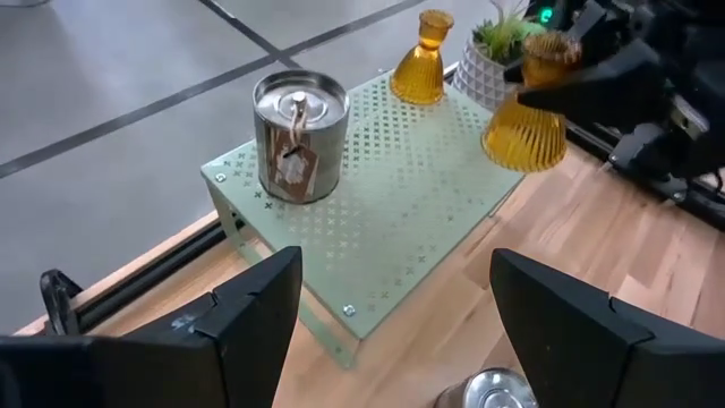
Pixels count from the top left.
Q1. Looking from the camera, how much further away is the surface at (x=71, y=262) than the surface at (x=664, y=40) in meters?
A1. 1.01

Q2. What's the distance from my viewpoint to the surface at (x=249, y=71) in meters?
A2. 2.04

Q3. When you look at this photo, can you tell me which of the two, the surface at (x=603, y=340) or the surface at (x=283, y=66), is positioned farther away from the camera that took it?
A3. surface at (x=283, y=66)

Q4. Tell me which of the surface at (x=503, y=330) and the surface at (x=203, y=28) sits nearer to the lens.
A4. surface at (x=503, y=330)

